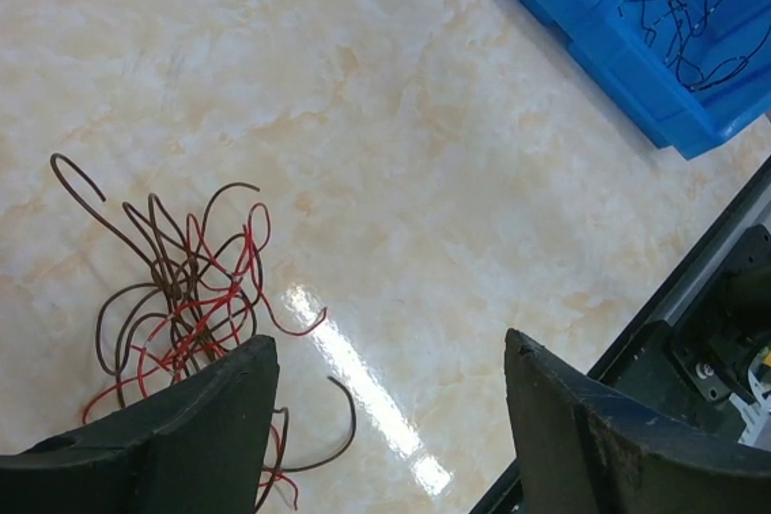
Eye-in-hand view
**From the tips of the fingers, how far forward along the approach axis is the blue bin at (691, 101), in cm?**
29.7 cm

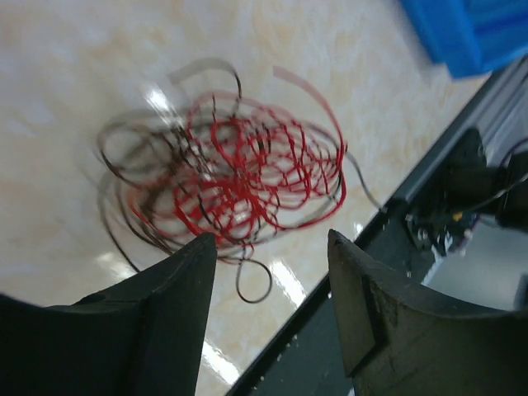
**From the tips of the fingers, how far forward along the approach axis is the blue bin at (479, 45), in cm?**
28.0 cm

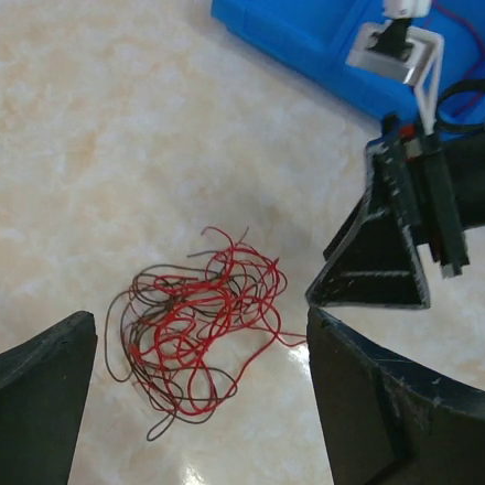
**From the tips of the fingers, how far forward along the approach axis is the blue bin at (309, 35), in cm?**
39.0 cm

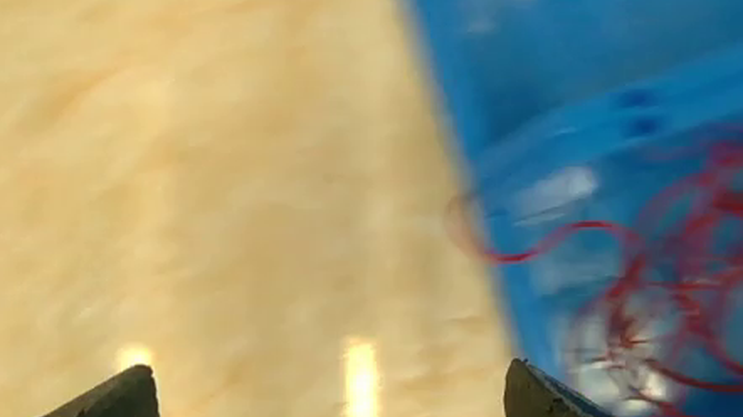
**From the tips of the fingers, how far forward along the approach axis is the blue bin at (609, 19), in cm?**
25.2 cm

